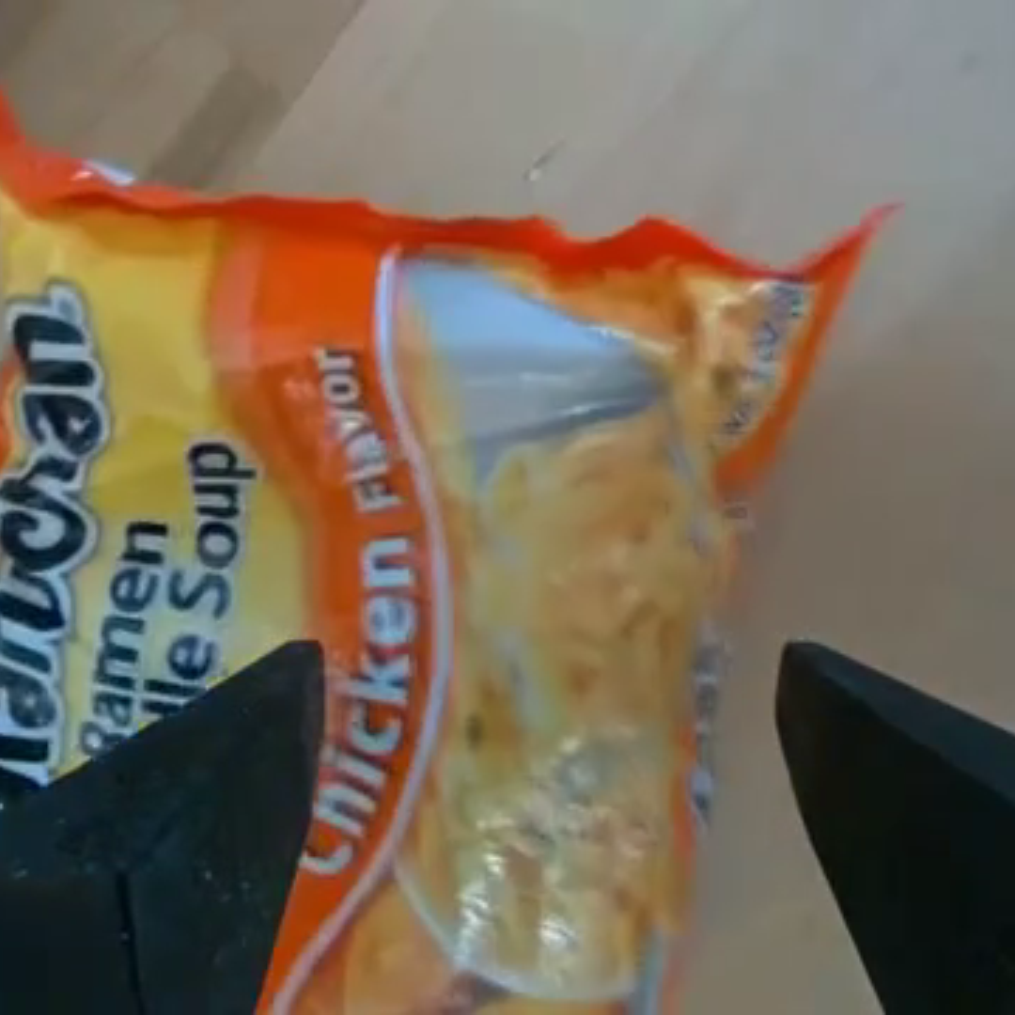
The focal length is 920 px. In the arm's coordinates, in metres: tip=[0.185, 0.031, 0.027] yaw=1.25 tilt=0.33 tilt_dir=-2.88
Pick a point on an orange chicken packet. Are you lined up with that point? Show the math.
Orange chicken packet: pixel (370, 565)
Spot straight below the gripper: (546, 673)
Offset right in the image ~ -0.021 m
Offset up in the image ~ 0.013 m
Image right, in the arm's axes = (cos(yaw), sin(yaw)) = (cos(1.25), sin(1.25)) = (0.315, 0.949)
Image up, in the arm's axes = (-sin(yaw), cos(yaw)) = (-0.949, 0.315)
Move = offset right * image right + offset up * image up = -0.021 * (0.315, 0.949) + 0.013 * (-0.949, 0.315) = (-0.019, -0.016) m
Target = tip + move = (0.185, 0.031) + (-0.019, -0.016) = (0.166, 0.015) m
Length of the move = sqrt((-0.019)**2 + (-0.016)**2) = 0.025 m
Lined up (within 0.02 m)? 0.025 >= 0.02, so no
